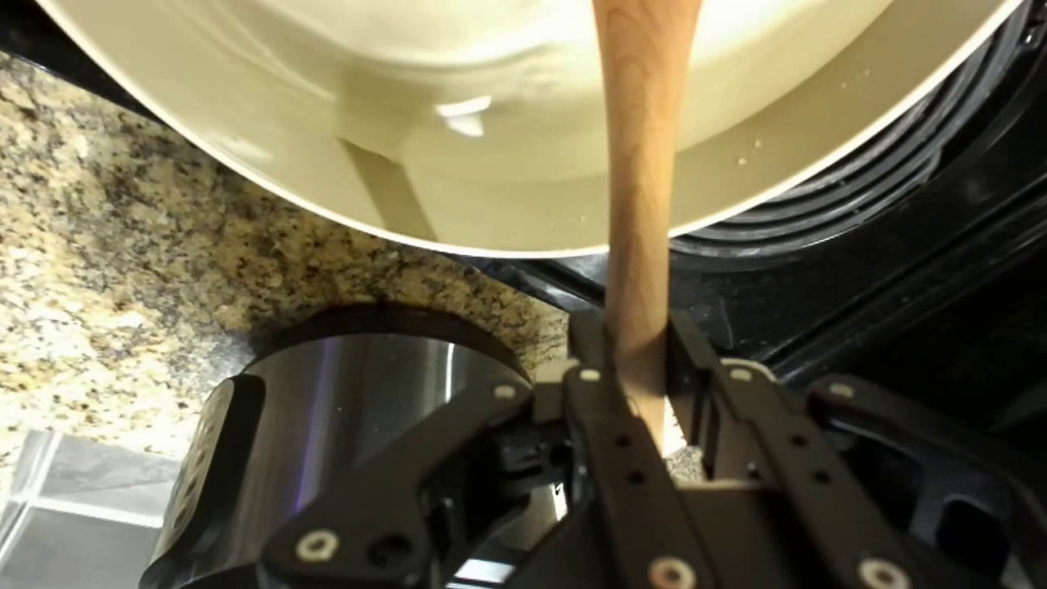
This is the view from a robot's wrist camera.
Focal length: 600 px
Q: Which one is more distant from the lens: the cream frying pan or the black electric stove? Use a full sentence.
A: In this photo, of the cream frying pan and the black electric stove, the more distant one is the black electric stove.
